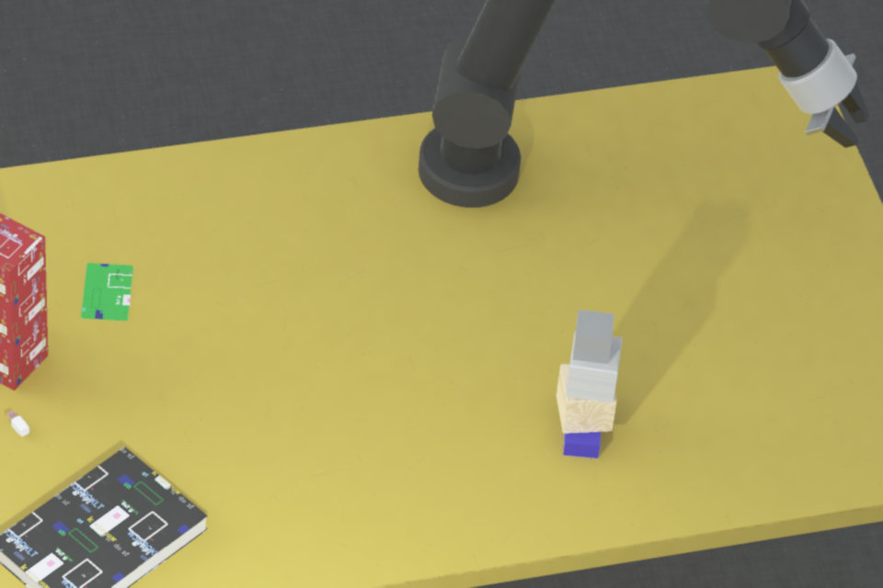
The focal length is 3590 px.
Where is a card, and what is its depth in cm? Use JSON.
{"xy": [107, 291], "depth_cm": 413.3}
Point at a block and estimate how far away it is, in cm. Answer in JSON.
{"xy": [593, 336], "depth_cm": 390.9}
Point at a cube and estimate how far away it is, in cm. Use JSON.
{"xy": [594, 376], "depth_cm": 393.8}
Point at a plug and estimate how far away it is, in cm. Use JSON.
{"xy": [18, 424], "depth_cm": 397.7}
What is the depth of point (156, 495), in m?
3.909
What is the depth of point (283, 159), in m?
4.294
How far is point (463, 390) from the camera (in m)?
4.069
